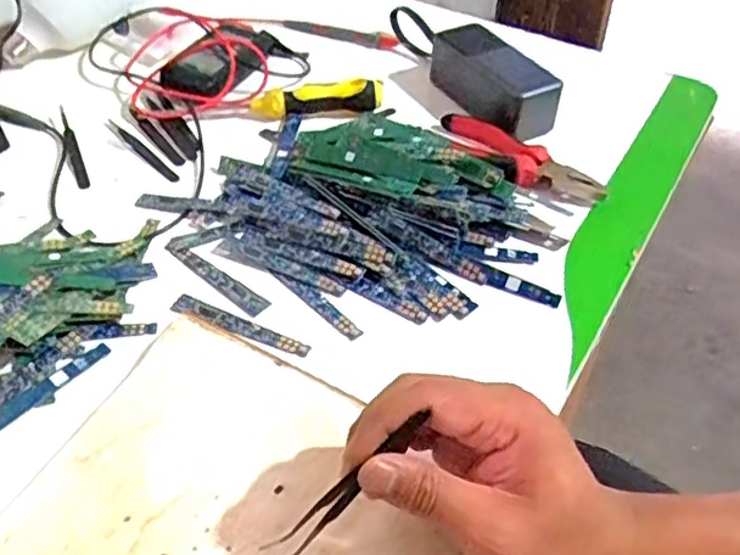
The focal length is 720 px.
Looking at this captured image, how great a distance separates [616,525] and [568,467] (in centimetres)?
3.5

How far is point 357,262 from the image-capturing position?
502 millimetres

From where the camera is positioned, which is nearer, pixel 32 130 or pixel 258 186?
pixel 258 186

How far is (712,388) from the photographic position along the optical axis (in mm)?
1261

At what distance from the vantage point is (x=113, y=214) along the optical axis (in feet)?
1.802

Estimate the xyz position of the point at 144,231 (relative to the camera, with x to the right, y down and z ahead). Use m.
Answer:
(-0.168, -0.034, 0.536)

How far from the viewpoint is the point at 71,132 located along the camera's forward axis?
61.6cm

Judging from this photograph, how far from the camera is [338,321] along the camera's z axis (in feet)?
1.569

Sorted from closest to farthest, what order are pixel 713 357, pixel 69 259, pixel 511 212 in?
pixel 69 259 < pixel 511 212 < pixel 713 357

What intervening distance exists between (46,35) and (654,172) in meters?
0.630

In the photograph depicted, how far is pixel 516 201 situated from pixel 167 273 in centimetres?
26.3

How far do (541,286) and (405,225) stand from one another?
0.344 ft

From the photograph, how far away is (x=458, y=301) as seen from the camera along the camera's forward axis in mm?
487

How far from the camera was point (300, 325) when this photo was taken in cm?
47.4

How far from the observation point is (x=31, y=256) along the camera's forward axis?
485 mm

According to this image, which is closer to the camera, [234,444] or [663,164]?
[234,444]

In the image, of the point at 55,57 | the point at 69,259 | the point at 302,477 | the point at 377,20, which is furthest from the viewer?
the point at 377,20

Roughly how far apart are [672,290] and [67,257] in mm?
1198

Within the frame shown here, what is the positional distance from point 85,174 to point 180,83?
0.130 m

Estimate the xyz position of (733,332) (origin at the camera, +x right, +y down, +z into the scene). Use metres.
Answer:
(0.685, 0.104, 1.362)

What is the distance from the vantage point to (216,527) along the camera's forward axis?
0.368m

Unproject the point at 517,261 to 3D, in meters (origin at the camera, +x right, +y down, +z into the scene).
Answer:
(0.106, -0.012, 0.520)

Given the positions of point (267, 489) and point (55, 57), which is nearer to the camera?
point (267, 489)
